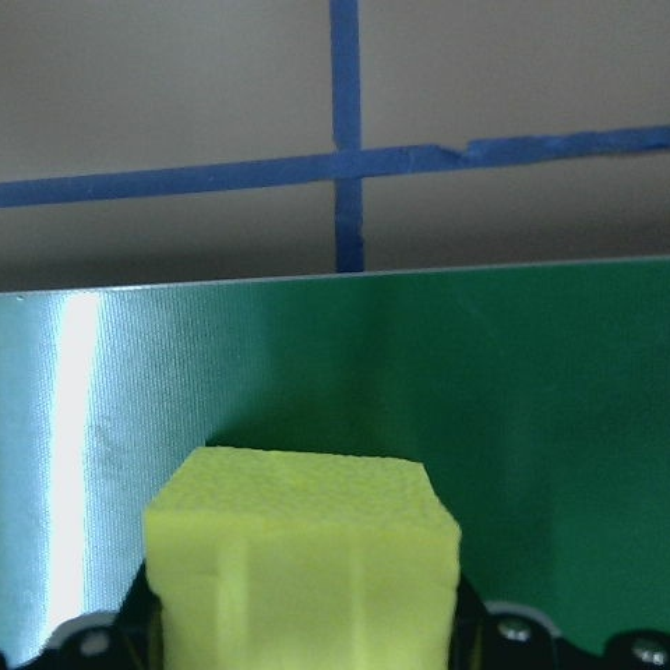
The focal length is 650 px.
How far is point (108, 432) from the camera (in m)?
0.192
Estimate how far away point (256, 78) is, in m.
0.245
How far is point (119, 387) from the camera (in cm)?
19.1
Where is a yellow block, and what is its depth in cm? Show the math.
Location: (293, 561)
Edge pixels: (147, 558), (457, 558)
Size in pixels = 457 - 147 = 310 px
Physical size ≈ 6.0 cm
Depth = focal length × physical size / size in pixels = 650 × 6.0 / 310 = 12.6 cm
